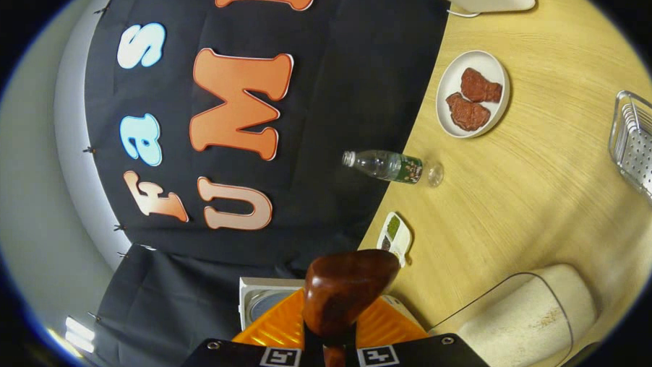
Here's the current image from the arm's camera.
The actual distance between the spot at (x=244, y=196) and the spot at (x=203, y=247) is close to 38.1 centimeters.
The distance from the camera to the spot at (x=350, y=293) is 7.3 centimeters.
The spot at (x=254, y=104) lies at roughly 61.2 centimeters from the camera.
